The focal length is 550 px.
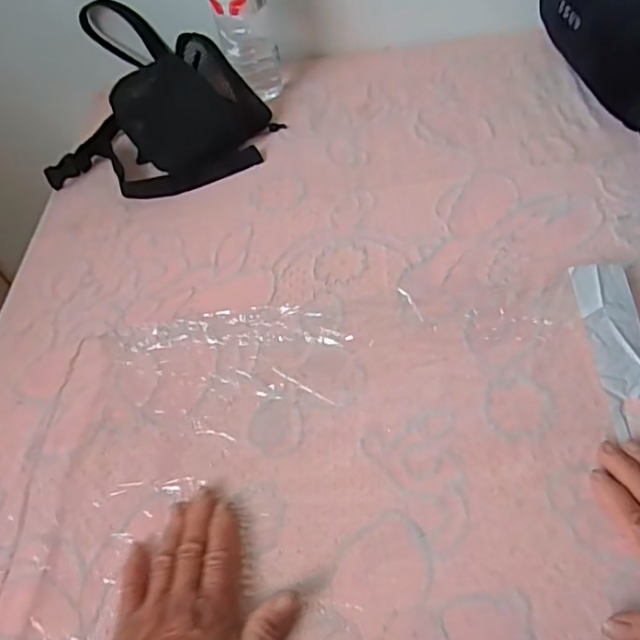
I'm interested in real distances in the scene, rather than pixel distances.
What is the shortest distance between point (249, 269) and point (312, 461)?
0.753ft

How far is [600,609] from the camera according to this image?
0.315 metres

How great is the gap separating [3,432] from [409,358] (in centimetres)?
34.4

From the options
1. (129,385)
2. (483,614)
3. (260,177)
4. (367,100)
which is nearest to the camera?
(483,614)

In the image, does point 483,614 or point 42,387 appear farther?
point 42,387

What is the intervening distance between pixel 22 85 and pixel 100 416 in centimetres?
77.2

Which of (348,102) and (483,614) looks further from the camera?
(348,102)

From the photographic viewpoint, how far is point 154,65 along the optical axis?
0.810 metres

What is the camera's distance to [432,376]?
44.7 cm

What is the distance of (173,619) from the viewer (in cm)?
33.7

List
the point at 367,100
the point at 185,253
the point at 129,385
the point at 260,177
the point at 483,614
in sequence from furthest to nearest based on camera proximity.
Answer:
the point at 367,100 > the point at 260,177 > the point at 185,253 > the point at 129,385 > the point at 483,614

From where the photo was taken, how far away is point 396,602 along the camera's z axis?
0.342 m

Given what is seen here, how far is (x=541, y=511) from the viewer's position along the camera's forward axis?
36.2 centimetres

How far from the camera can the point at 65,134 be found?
1066mm

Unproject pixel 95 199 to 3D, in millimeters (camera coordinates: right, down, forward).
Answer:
(-258, -137, 692)

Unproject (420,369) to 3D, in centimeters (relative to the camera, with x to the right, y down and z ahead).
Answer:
(8.4, 4.2, 45.2)

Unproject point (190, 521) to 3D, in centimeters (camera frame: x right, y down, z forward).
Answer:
(-9.0, 14.3, 39.3)

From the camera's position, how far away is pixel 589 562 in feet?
1.090

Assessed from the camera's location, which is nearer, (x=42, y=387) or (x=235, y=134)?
(x=42, y=387)

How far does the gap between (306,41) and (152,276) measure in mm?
449

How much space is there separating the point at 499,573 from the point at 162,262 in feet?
1.445

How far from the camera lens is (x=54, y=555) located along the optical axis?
40.4 centimetres

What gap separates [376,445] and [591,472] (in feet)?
0.514
